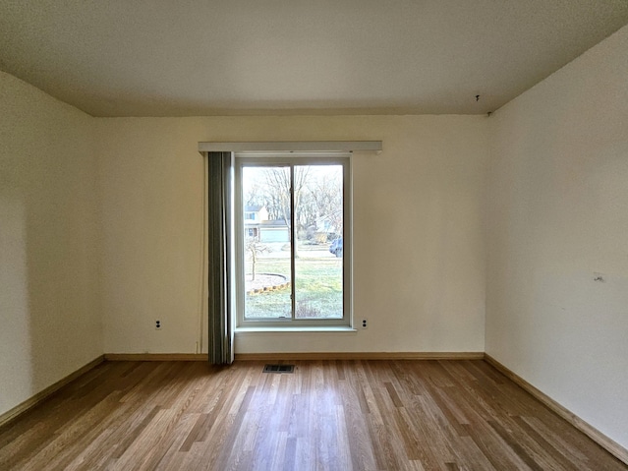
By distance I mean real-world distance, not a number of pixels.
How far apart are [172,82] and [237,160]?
103cm

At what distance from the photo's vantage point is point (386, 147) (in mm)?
3210

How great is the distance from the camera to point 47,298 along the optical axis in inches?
102

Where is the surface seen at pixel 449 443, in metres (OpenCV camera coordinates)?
(0.86, 1.32, 1.95)

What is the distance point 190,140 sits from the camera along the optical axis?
3.21 m

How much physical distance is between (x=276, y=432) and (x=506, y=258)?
2484 millimetres

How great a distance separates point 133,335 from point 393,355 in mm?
2747

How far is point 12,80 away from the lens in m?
2.28

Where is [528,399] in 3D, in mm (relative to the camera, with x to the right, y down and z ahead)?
(1719, 1315, 2473)

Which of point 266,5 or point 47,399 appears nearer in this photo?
point 266,5

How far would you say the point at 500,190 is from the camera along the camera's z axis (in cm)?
298

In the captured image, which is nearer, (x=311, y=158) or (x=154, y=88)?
(x=154, y=88)

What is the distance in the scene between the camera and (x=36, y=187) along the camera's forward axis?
2486mm

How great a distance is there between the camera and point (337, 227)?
337 centimetres

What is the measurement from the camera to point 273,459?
182cm

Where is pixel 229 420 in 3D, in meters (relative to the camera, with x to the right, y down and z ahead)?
(-0.61, 1.33, 2.21)

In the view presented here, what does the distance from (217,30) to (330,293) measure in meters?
2.55

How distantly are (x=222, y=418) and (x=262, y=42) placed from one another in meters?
2.57

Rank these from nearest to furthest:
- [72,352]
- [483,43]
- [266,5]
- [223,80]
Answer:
[266,5]
[483,43]
[223,80]
[72,352]

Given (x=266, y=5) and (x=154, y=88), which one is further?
(x=154, y=88)

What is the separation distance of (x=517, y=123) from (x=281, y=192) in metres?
2.30

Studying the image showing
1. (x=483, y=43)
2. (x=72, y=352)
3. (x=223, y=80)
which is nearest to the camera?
(x=483, y=43)

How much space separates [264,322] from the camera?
3.40 metres
